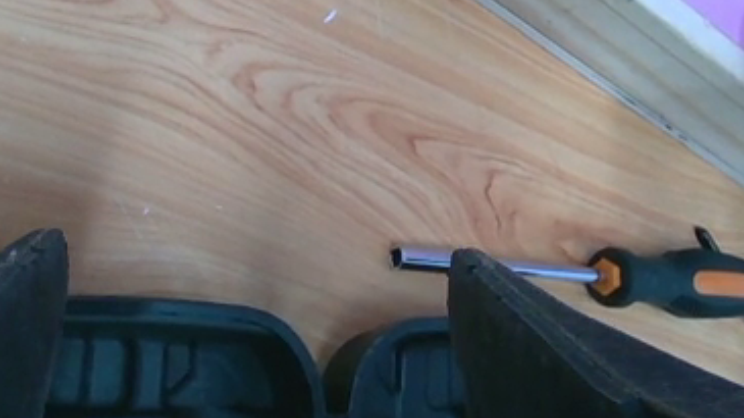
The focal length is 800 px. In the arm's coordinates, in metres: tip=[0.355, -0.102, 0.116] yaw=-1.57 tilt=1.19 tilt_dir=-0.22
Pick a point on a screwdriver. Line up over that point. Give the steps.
Screwdriver: pixel (698, 282)
Where the gripper would land: (131, 289)
Offset right in the picture ≈ 0.249 m
Offset up in the picture ≈ 0.021 m
Picture right, in the arm's axes = (cos(yaw), sin(yaw)) = (cos(-1.57), sin(-1.57)) = (0.001, -1.000)
Picture up, in the arm's axes = (-sin(yaw), cos(yaw)) = (1.000, 0.001)
Move = offset right * picture right + offset up * picture up = 0.249 * (0.001, -1.000) + 0.021 * (1.000, 0.001) = (0.021, -0.249) m
New position = tip + move = (0.355, -0.102) + (0.021, -0.249) = (0.376, -0.351) m
Distance to move = sqrt(0.021^2 + (-0.249)^2) = 0.250 m
Already lined up (within 0.02 m)? 0.250 >= 0.02, so no
